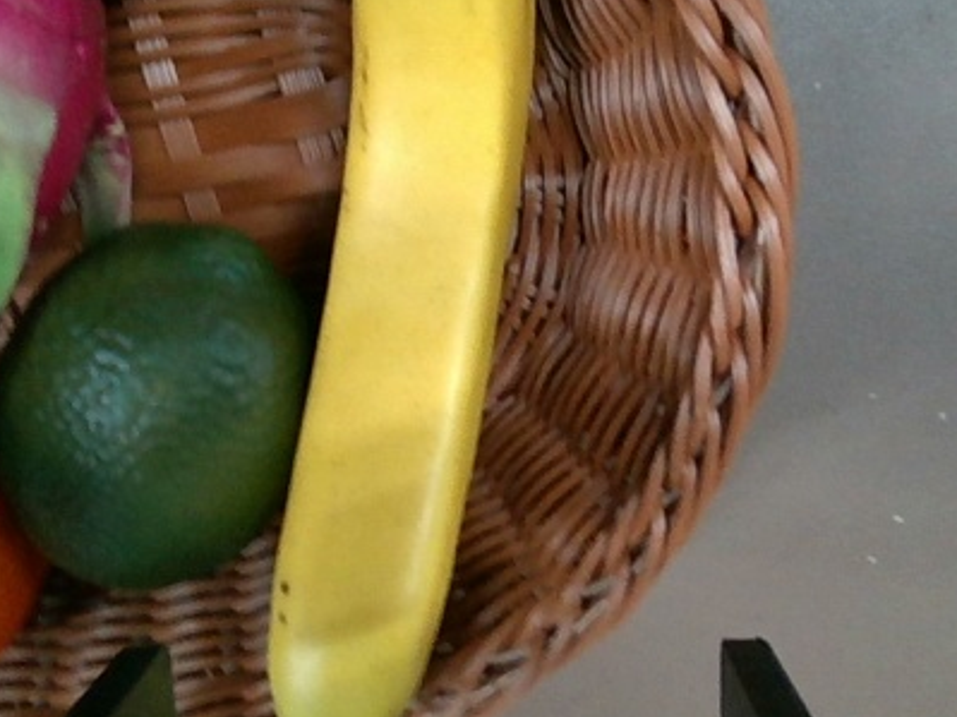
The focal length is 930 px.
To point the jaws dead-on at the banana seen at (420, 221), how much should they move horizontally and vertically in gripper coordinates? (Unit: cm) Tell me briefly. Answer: It's 0.6 centimeters left and 7.6 centimeters up.
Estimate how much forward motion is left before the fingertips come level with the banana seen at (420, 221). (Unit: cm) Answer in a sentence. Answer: The approach-axis offset between the TCP and the banana seen at (420, 221) is 2.8 centimeters.
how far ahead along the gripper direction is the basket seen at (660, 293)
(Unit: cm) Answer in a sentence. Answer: The approach-axis offset between the TCP and the basket seen at (660, 293) is 3.5 centimeters.
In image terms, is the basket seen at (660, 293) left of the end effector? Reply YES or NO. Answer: NO
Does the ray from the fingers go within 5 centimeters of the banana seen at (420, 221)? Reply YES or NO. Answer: NO
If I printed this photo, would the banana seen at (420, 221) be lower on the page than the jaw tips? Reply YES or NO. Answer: NO.
